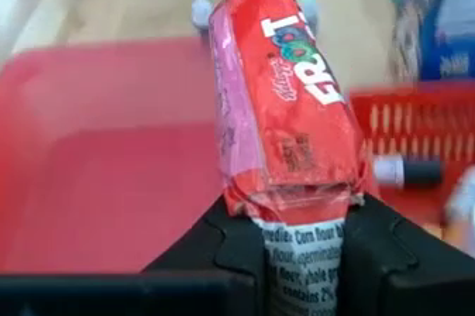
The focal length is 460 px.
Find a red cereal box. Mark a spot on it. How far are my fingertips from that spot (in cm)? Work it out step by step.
Where the fingertips would meet: pixel (283, 178), depth ~ 10.9 cm
Red cereal box: pixel (288, 106), depth ~ 8.7 cm
Forward = object depth - fingertip depth = 8.7 - 10.9 = -2.2 cm
Right of the fingertips ~ -0.1 cm
Down from the fingertips ~ -1.8 cm
Distance = sqrt(forward**2 + right**2 + down**2) = sqrt((-2.2)**2 + (-0.1)**2 + (-1.8)**2) = 2.8 cm
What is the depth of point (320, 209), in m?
0.074
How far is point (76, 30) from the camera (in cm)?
43.5
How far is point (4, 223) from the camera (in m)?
0.264
